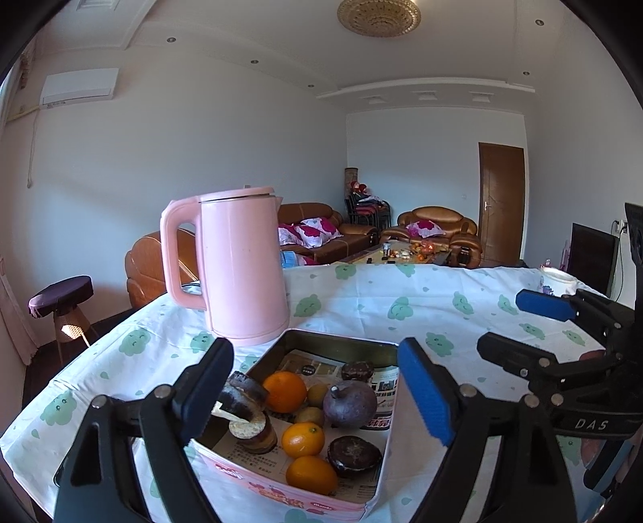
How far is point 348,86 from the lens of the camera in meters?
3.132

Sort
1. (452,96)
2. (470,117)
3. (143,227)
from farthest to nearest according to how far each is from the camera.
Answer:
(470,117), (452,96), (143,227)

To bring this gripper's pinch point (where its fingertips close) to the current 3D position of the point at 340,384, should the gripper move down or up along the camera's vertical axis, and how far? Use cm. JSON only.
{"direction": "down", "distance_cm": 6.6}

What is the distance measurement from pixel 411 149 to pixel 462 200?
4.251ft

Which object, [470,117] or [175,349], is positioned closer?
[175,349]

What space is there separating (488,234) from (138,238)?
16.276ft

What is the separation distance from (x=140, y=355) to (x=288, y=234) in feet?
7.518

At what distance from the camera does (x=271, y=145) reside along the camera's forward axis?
2993 mm

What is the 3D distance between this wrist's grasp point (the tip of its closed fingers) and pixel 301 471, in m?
0.107

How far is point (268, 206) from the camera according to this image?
0.334m

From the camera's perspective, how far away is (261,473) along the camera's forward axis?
0.155 metres

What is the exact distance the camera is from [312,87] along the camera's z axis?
10.340ft

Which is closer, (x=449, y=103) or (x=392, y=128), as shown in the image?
(x=449, y=103)

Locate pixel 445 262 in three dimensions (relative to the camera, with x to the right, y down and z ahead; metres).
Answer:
(1.184, -0.115, 2.010)

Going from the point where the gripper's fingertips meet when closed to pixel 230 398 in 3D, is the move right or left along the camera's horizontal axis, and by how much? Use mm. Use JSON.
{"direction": "left", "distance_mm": 64}

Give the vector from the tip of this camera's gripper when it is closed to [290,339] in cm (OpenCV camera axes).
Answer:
(-3.1, 4.9, 18.2)

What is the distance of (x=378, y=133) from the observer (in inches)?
159.44

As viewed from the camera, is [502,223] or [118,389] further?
[502,223]

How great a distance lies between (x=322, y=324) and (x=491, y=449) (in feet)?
1.028

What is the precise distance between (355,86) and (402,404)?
4.336 meters

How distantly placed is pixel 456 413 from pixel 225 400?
16.1 centimetres

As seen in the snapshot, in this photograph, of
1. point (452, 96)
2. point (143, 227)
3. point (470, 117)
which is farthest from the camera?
point (470, 117)

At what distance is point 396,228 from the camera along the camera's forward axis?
3.562 metres

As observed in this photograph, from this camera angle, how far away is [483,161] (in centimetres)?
316.0

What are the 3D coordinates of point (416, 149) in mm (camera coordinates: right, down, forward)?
(1833, -2262, 3759)

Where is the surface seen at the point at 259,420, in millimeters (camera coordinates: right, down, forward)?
(-47, 123, 180)

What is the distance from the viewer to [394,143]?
3.940 metres
